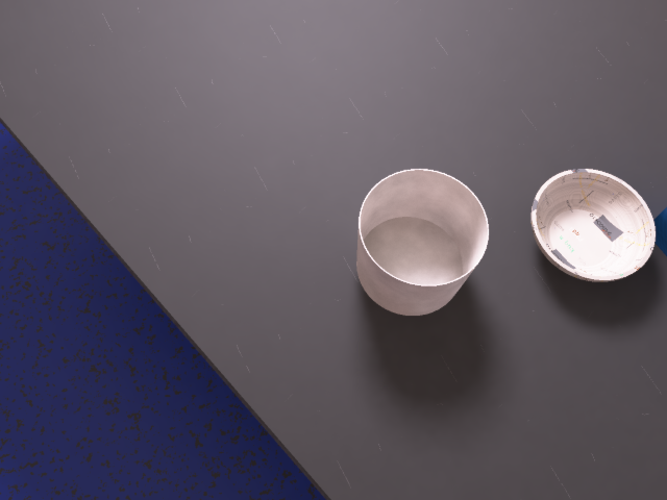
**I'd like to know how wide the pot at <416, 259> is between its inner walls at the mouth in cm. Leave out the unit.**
14.5

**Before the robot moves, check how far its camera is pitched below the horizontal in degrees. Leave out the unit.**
66

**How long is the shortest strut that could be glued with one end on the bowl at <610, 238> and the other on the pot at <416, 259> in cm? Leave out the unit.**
8.2

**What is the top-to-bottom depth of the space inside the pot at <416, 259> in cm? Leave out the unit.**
11.0

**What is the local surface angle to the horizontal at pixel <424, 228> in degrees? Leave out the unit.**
0

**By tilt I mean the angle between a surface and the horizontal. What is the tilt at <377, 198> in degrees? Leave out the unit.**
87

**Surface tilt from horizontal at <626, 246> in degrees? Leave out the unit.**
44

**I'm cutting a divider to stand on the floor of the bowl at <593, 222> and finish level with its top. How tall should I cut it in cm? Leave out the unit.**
4.4

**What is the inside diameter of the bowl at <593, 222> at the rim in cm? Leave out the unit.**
14.6

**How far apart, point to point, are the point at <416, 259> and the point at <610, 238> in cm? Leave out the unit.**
26.1

